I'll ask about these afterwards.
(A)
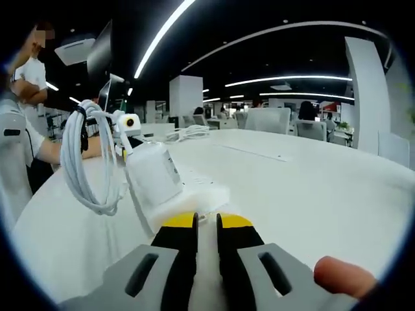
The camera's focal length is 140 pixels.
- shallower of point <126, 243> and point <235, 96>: point <126, 243>
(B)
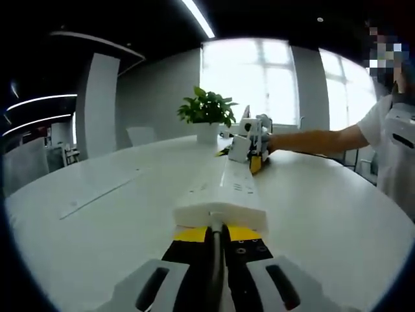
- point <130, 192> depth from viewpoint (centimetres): 20.8
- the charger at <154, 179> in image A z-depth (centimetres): 10.9
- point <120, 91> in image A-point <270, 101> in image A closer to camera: point <120, 91> in image A
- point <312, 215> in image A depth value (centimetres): 11.9
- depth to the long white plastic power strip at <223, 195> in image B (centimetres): 12.5
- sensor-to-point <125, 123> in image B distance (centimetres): 277.8
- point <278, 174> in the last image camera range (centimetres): 27.7
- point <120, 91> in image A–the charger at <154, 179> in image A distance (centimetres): 204.1
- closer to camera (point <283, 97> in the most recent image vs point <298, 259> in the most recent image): point <298, 259> in the most recent image
